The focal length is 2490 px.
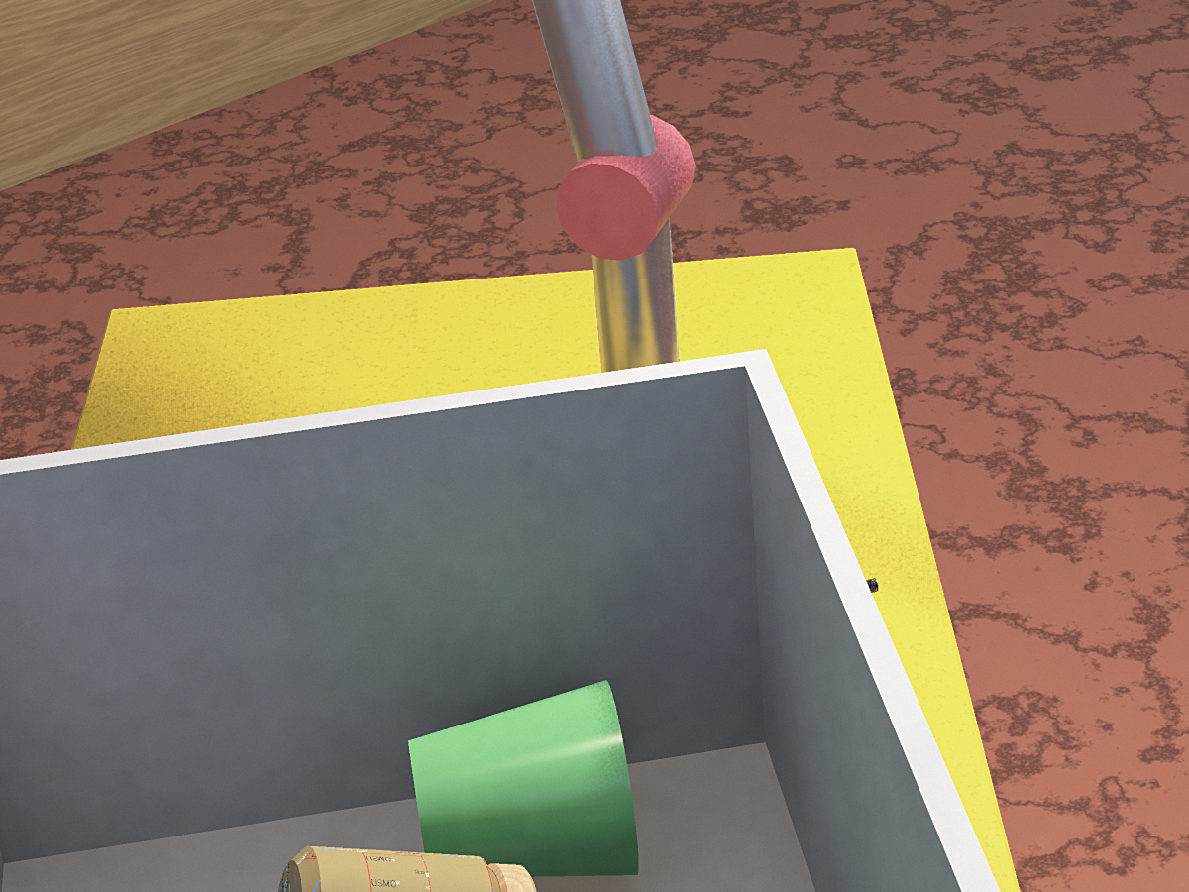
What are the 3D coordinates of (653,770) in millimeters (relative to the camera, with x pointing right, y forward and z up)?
(29, 1222, -160)

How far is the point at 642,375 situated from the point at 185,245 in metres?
2.337

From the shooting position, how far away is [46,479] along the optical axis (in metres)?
1.095

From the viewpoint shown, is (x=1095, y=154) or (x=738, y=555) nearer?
(x=738, y=555)

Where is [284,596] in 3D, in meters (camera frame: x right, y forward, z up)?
(-0.143, 1.146, -0.069)

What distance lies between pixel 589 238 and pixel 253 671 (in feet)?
1.011

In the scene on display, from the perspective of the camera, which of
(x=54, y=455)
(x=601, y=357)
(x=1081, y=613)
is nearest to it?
(x=54, y=455)

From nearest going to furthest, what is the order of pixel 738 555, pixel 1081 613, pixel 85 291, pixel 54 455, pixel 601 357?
pixel 54 455, pixel 738 555, pixel 601 357, pixel 1081 613, pixel 85 291

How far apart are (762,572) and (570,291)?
1.729ft

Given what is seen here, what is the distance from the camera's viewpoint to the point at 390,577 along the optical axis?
1149 mm

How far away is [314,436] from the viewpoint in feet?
3.622

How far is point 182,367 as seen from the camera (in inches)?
63.25

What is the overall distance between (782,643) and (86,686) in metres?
0.323

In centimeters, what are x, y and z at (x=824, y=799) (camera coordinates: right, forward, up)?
(10.0, 107.4, -15.3)

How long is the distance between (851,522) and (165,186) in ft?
7.553

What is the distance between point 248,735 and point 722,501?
9.95 inches

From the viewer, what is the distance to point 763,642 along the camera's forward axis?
3.902 ft

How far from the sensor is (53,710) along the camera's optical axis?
1.159m

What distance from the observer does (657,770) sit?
4.009 ft

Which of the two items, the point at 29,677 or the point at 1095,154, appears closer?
the point at 29,677

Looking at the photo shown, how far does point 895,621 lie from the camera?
1315 mm

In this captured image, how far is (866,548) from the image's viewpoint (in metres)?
1.374
